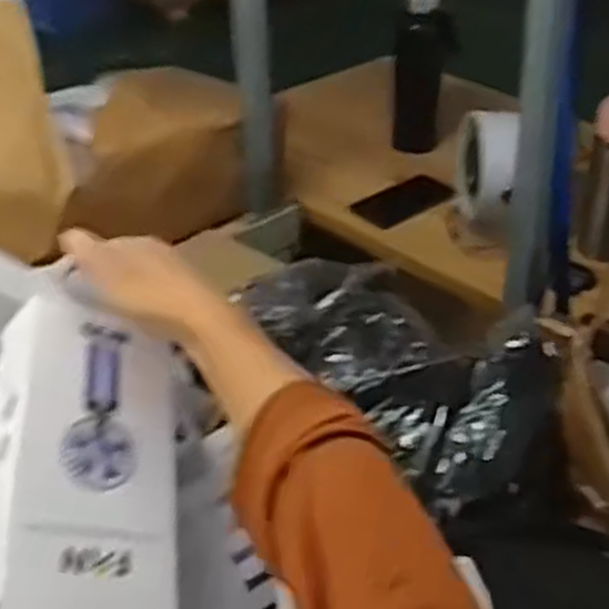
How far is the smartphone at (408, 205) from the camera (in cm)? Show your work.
Opposite edges: (362, 219), (445, 184)
Actual size across the line of sight ~ 13.6 cm
Size in pixels = sqrt((445 - 362)**2 + (219 - 184)**2) = 90 px
Focal length ~ 870 px
Depth = focal length * actual size / size in pixels = 870 * 13.6 / 90 = 131.5 cm
